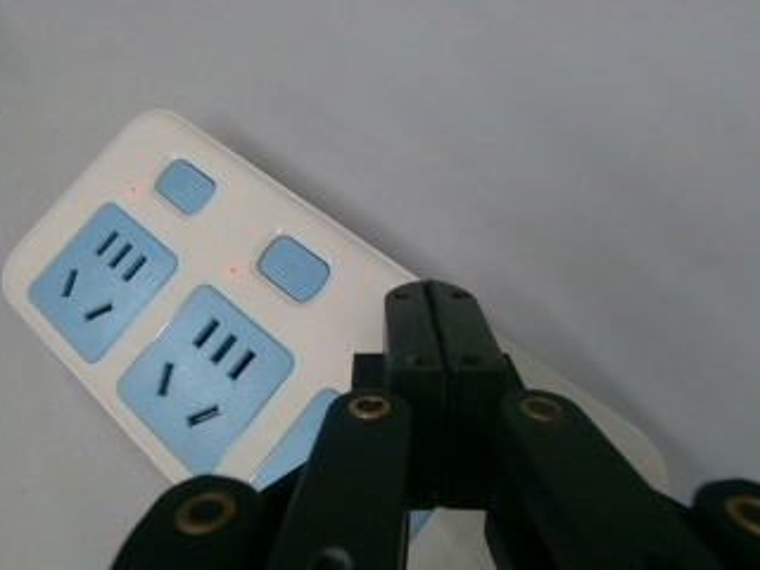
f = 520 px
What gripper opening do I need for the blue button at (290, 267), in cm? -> approx. 1.1 centimetres
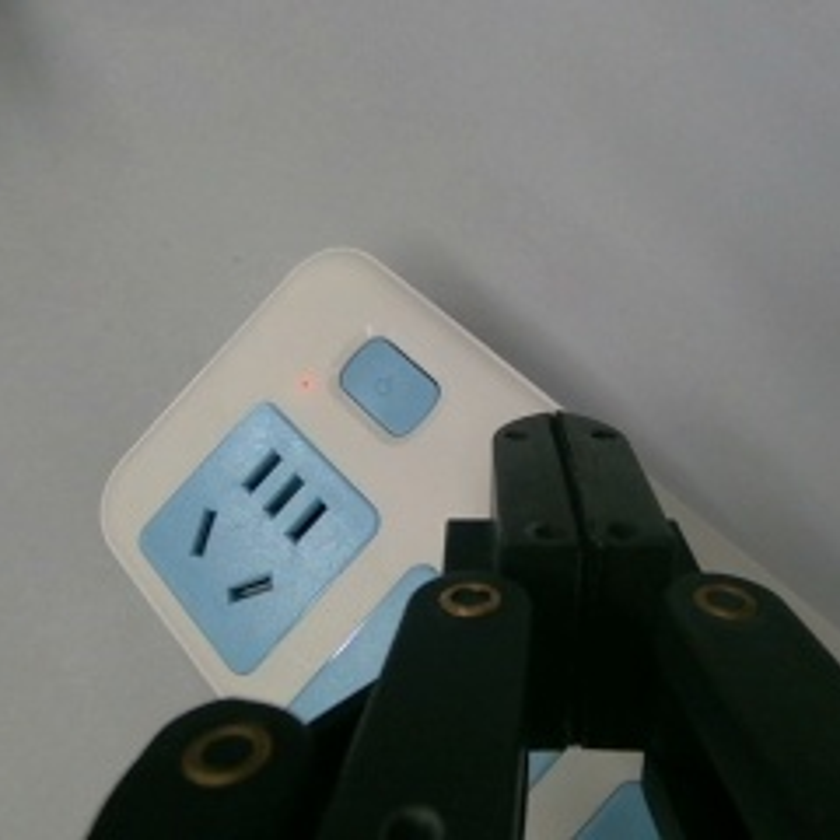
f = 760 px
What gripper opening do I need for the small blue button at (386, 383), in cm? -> approx. 1.1 centimetres
